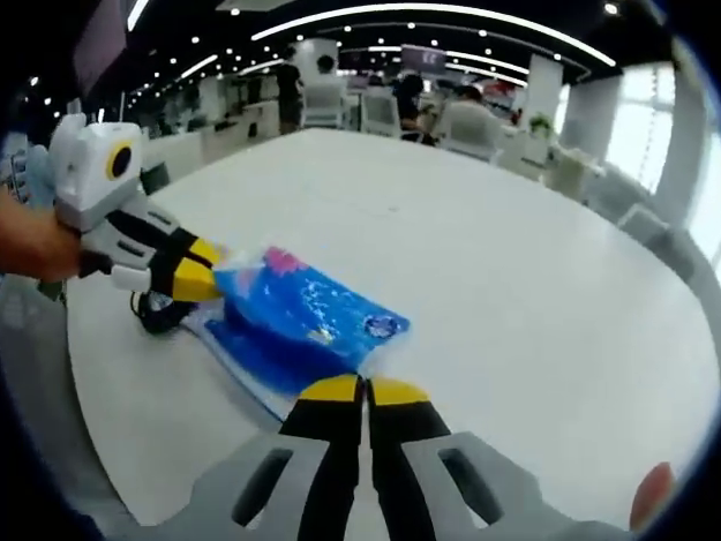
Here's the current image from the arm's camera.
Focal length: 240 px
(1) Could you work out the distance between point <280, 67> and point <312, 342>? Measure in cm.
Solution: 392.3
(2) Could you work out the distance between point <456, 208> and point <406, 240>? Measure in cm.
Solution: 17.6
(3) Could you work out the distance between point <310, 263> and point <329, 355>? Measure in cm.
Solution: 20.9
